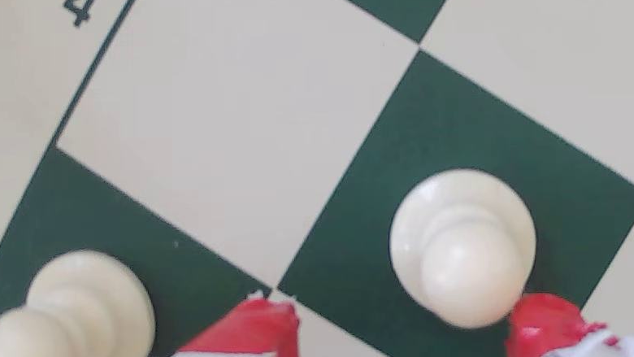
The 3D distance between the surface at (303, 44) and the surface at (255, 230) comes to 25mm.
Measured from the camera, the surface at (426, 53) is 130mm away.
From the lens, the surface at (303, 44) is about 131mm away.
The image puts the surface at (473, 9) at a depth of 129mm.
From the viewpoint of this photo, the surface at (613, 40) is 127mm away.
The surface at (85, 216) lies at roughly 135mm from the camera.
